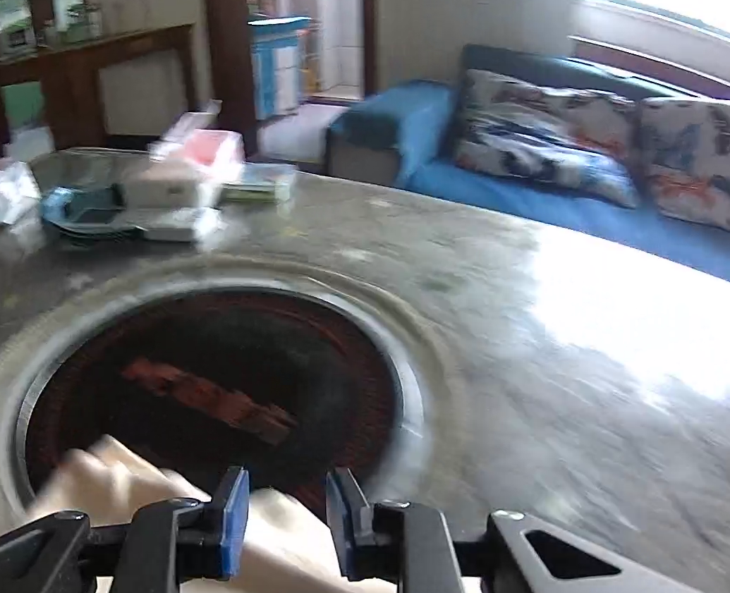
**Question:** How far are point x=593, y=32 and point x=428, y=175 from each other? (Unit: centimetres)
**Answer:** 143.4 centimetres

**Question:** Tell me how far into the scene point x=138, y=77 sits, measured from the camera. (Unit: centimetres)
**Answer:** 222.9 centimetres

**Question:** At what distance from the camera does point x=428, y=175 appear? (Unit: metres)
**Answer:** 1.470 metres

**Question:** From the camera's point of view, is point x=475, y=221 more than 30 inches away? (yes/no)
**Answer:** No

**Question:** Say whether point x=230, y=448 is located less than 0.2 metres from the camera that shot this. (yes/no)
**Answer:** No

